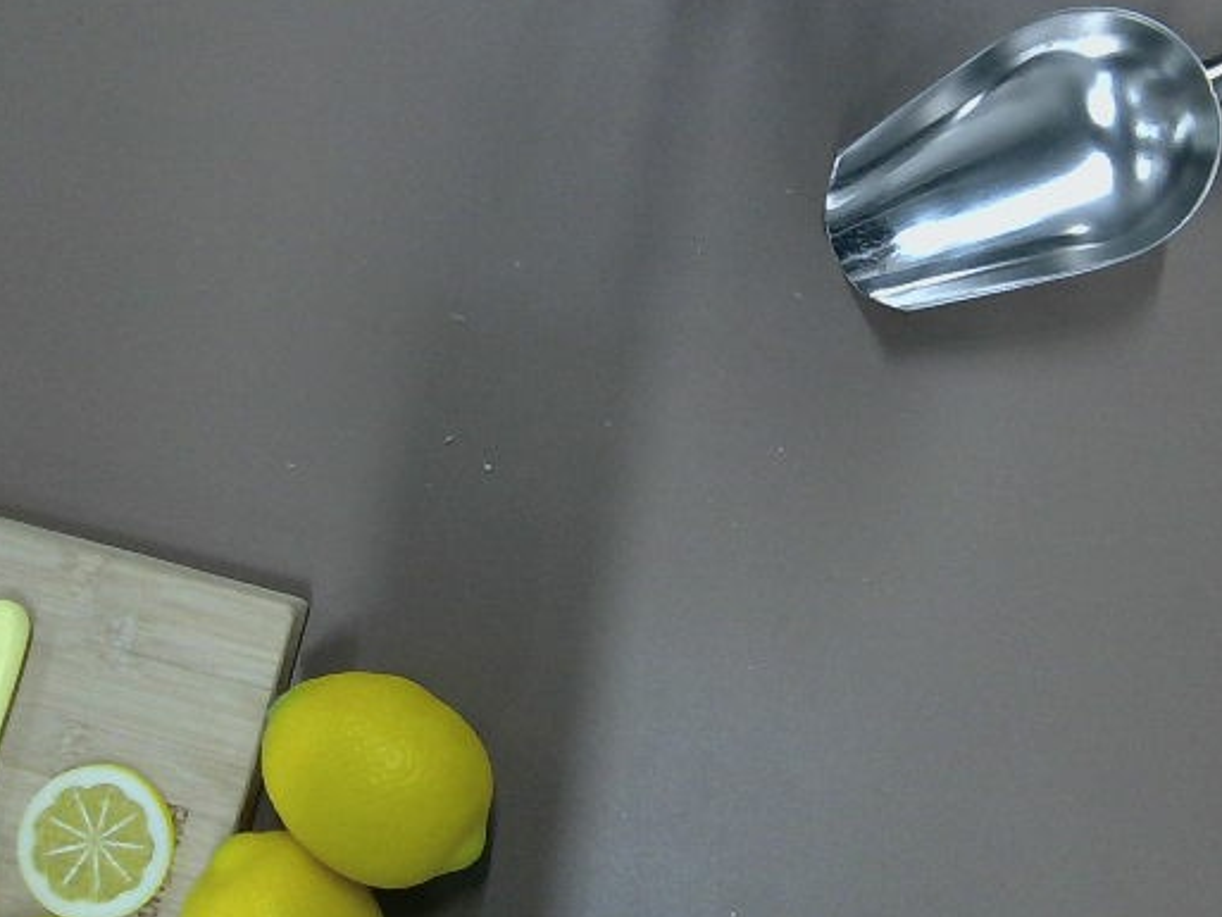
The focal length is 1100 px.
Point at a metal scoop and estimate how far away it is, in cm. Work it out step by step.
Location: (1056, 156)
Edges: (1091, 10), (1192, 212)
Size in the image = √((1192 − 1091)² + (212 − 10)²) = 226 px
Real size ≈ 8.6 cm
Distance = focal length × real size ÷ size in the image = 1100 × 8.6 ÷ 226 = 41.9 cm
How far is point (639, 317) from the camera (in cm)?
44.8
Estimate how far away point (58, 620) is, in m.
0.425
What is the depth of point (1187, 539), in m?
0.435
